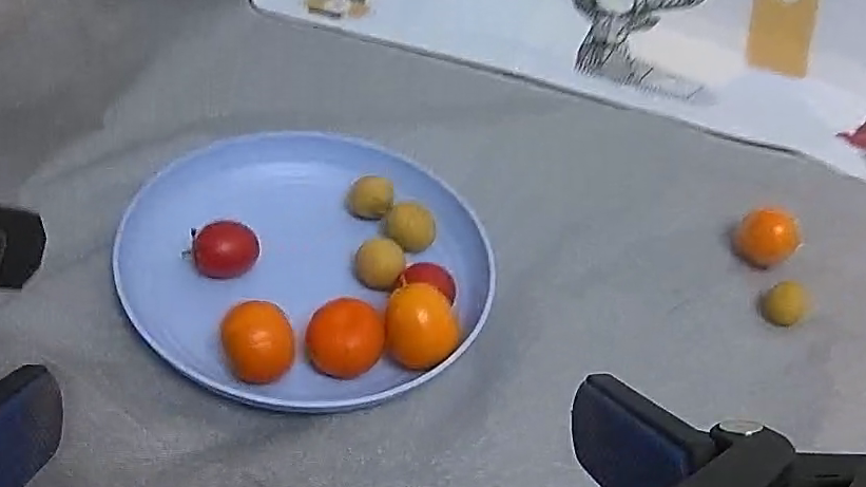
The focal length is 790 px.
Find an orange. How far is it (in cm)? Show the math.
Position in the image: (258, 340)
Edge pixels: (245, 301), (271, 381)
Size in the image = √((271 - 245)² + (381 - 301)²) = 84 px
Physical size ≈ 3.8 cm
Distance = focal length · physical size / size in the image = 790 · 3.8 / 84 = 35.7 cm
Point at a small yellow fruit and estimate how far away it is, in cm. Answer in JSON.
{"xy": [410, 221], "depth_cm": 43.1}
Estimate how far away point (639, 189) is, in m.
0.488
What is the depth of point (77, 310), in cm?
37.9
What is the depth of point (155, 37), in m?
0.528
